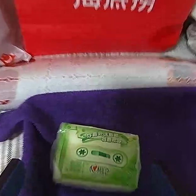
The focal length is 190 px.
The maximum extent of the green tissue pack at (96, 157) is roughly 3.1 inches.
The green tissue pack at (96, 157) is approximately 2.2 inches in width.
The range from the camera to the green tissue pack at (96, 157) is 6.3 inches.
